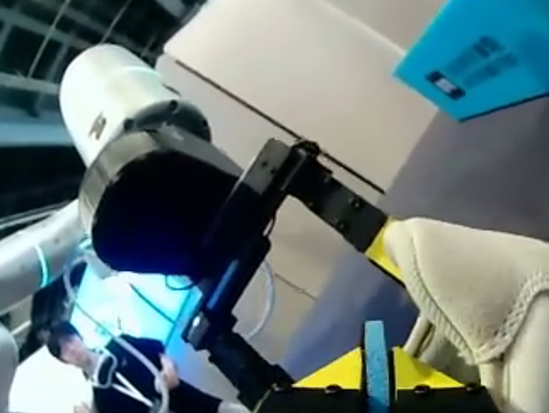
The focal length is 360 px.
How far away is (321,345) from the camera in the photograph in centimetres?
57.9

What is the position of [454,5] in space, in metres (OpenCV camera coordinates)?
(0.153, -0.192, 0.267)

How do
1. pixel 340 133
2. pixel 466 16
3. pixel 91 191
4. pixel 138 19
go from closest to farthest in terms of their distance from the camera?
pixel 91 191 < pixel 466 16 < pixel 340 133 < pixel 138 19

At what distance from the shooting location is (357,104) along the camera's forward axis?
158.1 centimetres

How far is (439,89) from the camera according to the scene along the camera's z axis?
47.0 centimetres

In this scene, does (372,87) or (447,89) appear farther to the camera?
(372,87)

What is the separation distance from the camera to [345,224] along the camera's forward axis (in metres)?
0.16

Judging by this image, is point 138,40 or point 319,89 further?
point 138,40

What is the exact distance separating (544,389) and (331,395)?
0.05 meters

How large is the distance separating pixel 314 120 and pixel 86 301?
1.72 m

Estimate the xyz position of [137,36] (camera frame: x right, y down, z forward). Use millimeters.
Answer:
(-2335, -2585, 4953)

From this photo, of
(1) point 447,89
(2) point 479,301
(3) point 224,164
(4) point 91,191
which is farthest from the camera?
(1) point 447,89

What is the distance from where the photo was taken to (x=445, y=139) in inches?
22.03

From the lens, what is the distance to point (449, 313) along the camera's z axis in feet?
0.23

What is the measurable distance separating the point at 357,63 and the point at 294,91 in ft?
1.17

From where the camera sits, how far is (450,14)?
0.28 m

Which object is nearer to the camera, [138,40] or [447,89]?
[447,89]

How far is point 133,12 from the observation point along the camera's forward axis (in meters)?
4.53

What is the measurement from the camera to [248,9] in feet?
5.39

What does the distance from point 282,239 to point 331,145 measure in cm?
56.3

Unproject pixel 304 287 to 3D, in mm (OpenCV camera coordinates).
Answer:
(158, 451, 1974)

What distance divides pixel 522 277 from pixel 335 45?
5.838ft

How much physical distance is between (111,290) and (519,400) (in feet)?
7.23
